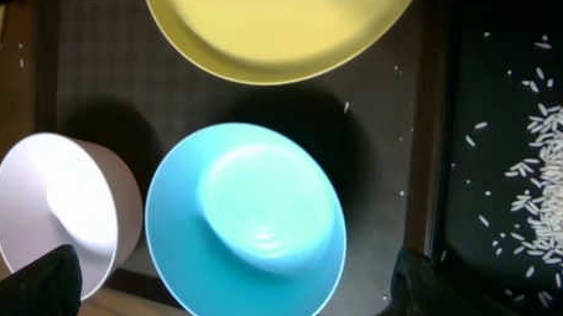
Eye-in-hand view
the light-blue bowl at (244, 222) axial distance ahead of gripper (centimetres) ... 14.9
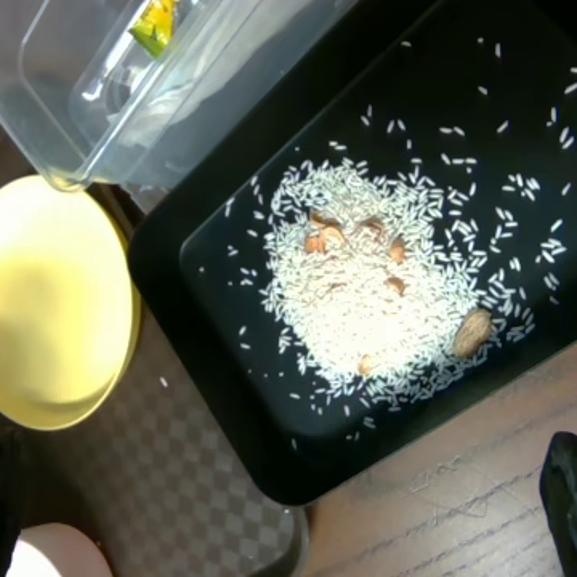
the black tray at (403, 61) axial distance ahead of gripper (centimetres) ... 23.8
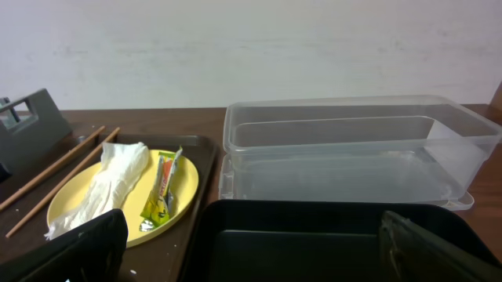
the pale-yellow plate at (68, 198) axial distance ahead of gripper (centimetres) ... 20.1
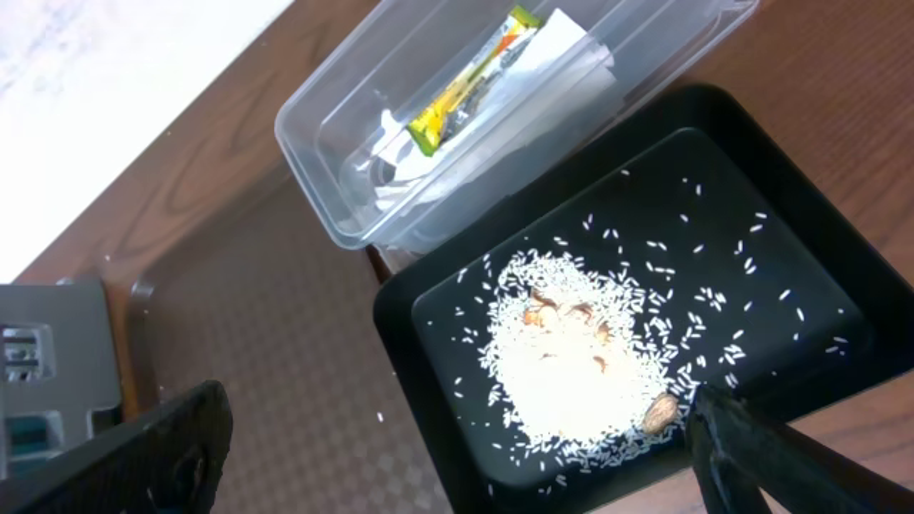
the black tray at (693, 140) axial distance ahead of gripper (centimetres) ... 24.1
